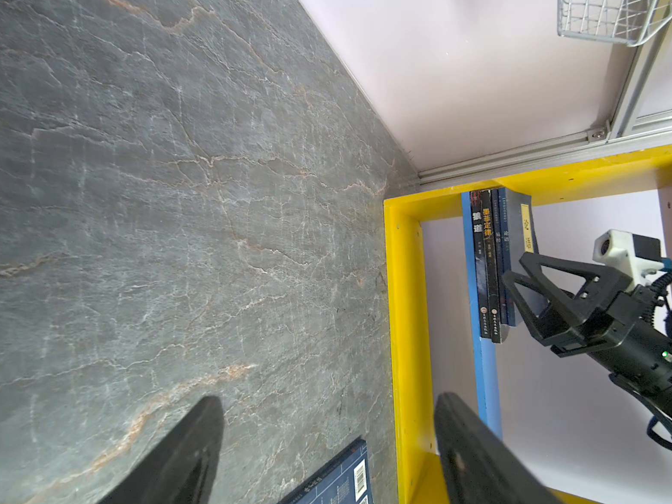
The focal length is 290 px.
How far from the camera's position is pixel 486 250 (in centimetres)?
43.5

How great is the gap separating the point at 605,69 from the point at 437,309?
50.7cm

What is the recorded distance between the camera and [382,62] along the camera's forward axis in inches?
18.91

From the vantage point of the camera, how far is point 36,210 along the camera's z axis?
5.65 inches

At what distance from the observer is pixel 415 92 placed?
54.2cm

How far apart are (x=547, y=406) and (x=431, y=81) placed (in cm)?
62.0

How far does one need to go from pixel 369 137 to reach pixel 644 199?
522 mm

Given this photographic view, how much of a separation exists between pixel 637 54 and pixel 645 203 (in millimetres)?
255

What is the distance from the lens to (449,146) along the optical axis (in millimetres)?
697

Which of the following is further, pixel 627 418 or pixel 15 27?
pixel 627 418

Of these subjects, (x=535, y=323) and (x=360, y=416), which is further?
(x=360, y=416)

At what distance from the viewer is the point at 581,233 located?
0.594 meters

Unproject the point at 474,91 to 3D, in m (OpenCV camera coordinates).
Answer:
(0.255, -0.276, 0.542)

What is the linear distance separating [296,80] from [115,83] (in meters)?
0.209

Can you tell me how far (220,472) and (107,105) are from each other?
255 millimetres

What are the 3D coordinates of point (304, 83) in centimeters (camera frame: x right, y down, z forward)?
(-3.9, -19.6, 35.6)

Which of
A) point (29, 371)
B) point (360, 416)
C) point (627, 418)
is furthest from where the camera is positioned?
point (627, 418)

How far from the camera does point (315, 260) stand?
13.66 inches

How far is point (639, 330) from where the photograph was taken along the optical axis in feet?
0.930

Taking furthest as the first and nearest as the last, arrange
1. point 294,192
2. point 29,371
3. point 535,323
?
point 535,323 > point 294,192 > point 29,371

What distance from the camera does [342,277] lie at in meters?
0.397

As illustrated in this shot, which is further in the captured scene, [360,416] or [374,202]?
[374,202]

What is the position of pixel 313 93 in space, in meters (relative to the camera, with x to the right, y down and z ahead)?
(-0.030, -0.192, 0.370)
